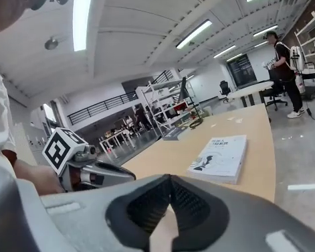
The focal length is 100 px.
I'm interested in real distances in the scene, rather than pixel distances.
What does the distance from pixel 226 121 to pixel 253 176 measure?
590 mm

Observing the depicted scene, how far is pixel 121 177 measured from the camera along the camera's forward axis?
17.8 cm

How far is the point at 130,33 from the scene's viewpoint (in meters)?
1.714

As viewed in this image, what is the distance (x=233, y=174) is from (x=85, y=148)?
408 millimetres

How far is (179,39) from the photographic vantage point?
8.241 feet

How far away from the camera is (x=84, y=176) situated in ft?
0.542

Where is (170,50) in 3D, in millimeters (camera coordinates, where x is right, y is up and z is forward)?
(379, 2573, 2995)

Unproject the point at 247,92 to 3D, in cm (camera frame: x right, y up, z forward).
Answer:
(149.0, 56.2, 127.3)

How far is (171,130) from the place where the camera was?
1.046 metres

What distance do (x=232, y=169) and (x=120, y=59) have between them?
3230 mm

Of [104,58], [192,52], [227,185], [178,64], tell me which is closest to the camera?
[227,185]

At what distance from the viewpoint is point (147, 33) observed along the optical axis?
1901 mm

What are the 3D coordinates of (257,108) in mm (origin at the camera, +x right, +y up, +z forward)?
(779, 141, 572)

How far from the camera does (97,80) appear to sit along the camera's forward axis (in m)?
2.515

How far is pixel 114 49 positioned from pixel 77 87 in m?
1.328

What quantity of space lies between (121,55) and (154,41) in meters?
0.934

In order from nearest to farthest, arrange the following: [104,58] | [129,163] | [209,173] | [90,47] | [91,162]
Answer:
[91,162] → [209,173] → [129,163] → [90,47] → [104,58]

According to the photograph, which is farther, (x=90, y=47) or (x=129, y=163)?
(x=90, y=47)

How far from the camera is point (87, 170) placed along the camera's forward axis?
0.546ft

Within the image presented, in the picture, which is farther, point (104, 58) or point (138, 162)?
point (104, 58)

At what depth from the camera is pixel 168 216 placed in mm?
264

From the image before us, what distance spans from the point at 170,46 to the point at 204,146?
11.238ft

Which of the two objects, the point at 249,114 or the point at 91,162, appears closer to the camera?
the point at 91,162
